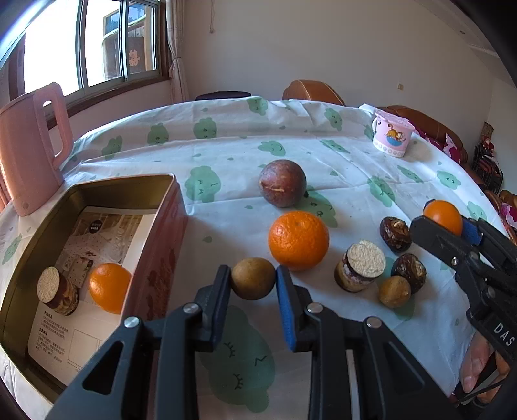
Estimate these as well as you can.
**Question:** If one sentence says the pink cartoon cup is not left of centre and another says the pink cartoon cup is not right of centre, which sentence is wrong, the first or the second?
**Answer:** the second

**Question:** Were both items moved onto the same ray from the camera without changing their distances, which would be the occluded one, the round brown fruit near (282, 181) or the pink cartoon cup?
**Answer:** the pink cartoon cup

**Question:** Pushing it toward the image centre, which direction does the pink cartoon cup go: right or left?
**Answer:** left

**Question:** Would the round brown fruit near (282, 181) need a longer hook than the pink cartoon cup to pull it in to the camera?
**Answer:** no

